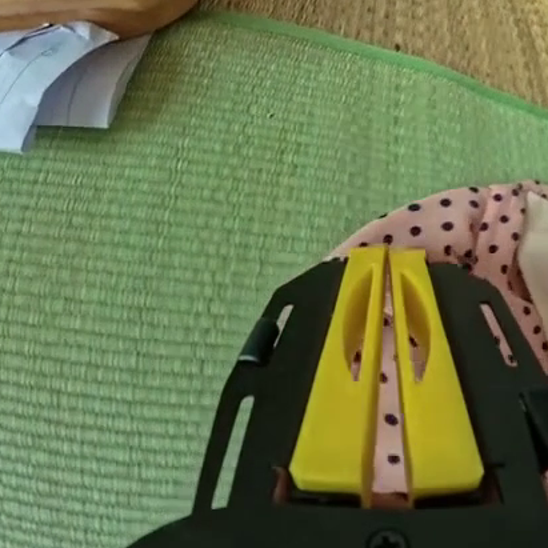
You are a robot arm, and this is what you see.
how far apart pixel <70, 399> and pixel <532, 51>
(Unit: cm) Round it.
46 cm
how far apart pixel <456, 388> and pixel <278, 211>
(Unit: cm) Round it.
15 cm
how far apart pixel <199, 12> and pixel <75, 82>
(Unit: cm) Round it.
10 cm
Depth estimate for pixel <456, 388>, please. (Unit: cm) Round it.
7 cm
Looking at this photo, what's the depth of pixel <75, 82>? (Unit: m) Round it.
0.18 m
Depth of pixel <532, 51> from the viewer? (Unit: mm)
273 mm
